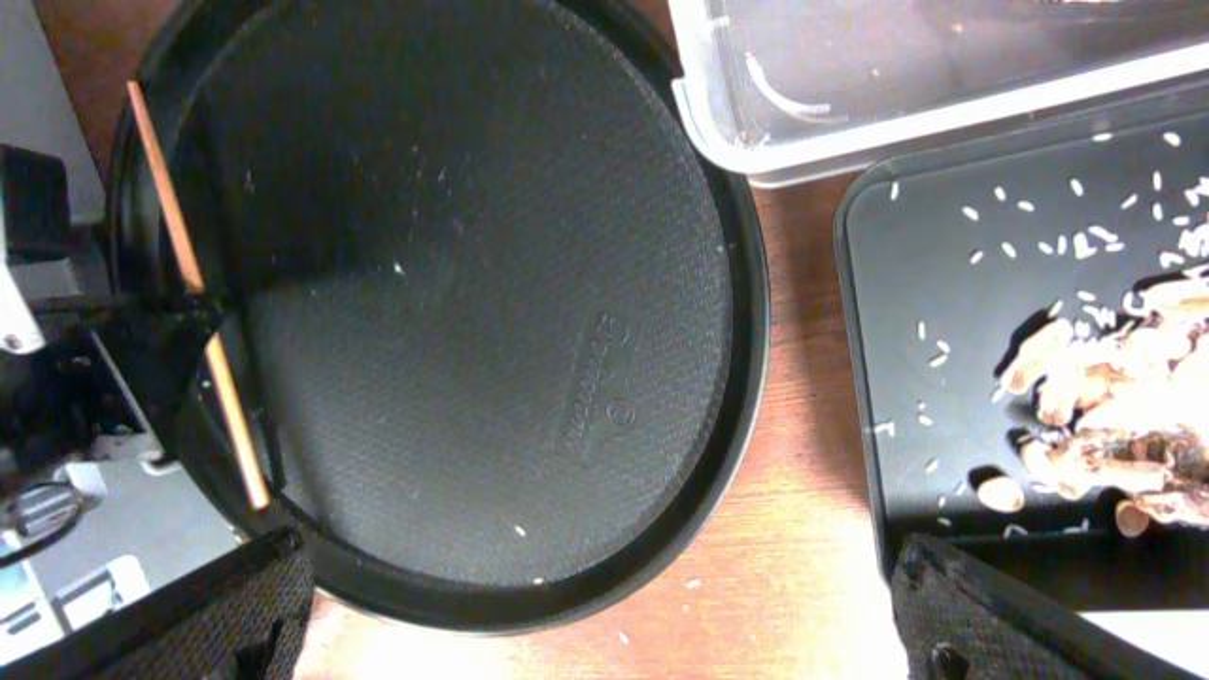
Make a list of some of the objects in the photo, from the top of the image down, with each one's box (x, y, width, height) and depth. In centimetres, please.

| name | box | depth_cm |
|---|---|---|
| clear plastic container | [671, 0, 538, 187] | 25.3 |
| black rectangular tray | [835, 87, 374, 523] | 25.3 |

